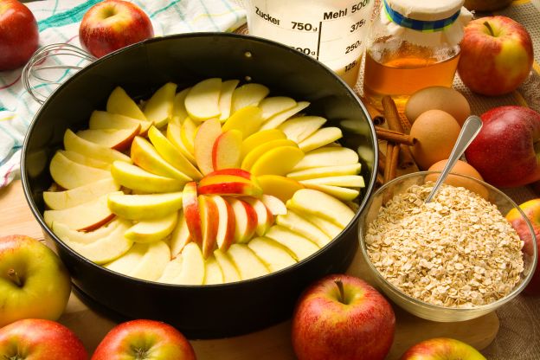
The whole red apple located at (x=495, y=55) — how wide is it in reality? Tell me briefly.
The width across the whole red apple located at (x=495, y=55) works out to 7.0 cm.
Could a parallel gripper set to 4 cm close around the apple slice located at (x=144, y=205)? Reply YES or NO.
YES
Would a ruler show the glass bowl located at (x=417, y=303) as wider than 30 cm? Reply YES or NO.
NO
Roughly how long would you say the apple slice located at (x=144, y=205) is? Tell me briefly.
The longest visible dimension of the apple slice located at (x=144, y=205) is 5.4 cm.
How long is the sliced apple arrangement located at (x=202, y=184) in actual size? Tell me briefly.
The real-world length of the sliced apple arrangement located at (x=202, y=184) comes to approximately 24.1 cm.
